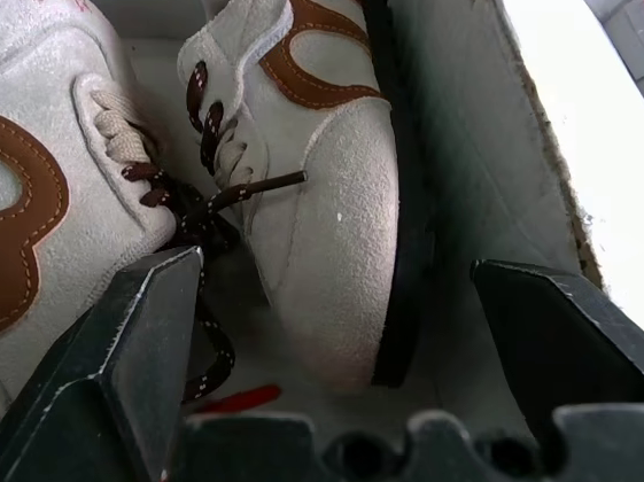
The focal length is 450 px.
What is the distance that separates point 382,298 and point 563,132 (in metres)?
0.05

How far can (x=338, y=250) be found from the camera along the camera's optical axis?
0.321 ft

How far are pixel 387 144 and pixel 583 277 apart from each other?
50 mm

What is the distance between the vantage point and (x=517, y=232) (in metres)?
0.10

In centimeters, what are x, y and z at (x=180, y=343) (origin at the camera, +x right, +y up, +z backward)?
(-2.7, -2.0, -8.5)

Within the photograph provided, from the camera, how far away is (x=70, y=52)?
0.13 m

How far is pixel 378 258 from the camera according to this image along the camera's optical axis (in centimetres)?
9.5

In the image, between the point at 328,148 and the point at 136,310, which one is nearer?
the point at 136,310

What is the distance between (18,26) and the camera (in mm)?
115

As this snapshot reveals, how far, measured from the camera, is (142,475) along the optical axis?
0.07 metres

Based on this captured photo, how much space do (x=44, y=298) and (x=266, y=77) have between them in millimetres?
79

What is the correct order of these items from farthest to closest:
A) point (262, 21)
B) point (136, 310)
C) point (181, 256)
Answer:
point (262, 21)
point (181, 256)
point (136, 310)

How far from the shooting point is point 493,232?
0.359ft

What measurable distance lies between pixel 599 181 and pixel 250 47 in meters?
0.10

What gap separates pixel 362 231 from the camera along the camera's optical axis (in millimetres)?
97

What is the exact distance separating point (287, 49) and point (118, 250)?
7.2 centimetres

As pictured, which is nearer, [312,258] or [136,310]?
[136,310]

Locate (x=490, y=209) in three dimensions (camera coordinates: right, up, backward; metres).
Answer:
(0.041, 0.008, -0.110)

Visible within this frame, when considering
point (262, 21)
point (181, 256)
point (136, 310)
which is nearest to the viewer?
point (136, 310)

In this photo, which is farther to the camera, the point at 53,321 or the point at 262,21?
the point at 262,21

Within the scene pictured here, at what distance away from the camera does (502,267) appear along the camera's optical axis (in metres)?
0.09

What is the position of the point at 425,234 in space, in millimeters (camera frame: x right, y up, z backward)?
(23, 1, -103)

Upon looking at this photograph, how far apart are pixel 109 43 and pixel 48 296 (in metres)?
0.10
